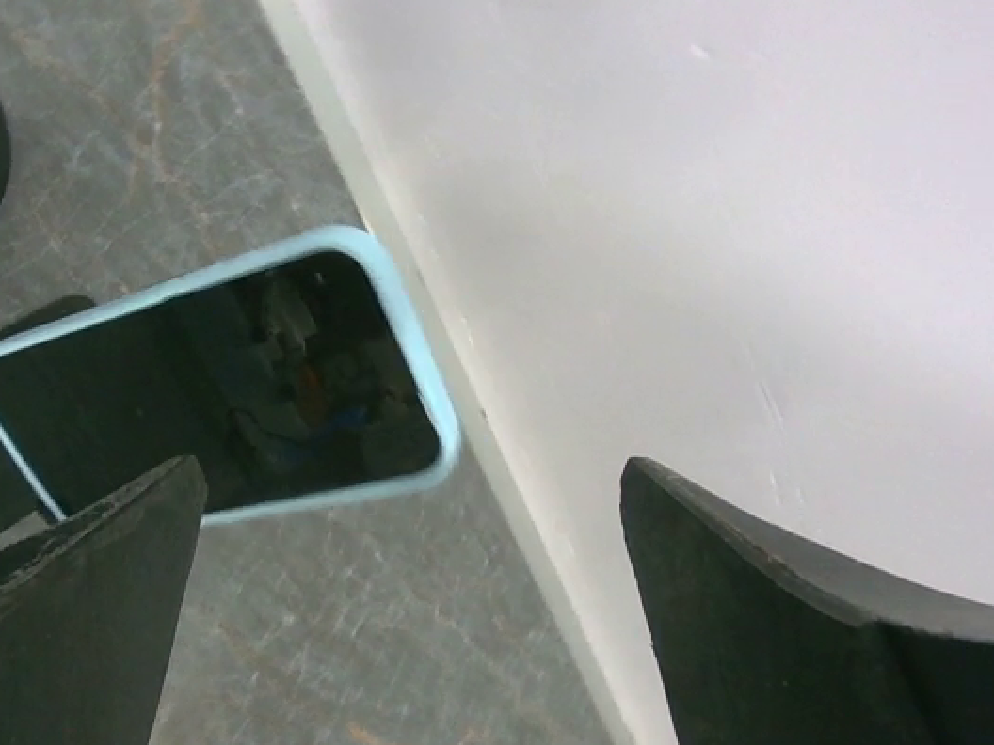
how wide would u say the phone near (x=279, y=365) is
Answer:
7.6 centimeters
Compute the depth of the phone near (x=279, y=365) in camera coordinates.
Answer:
20.0 centimeters
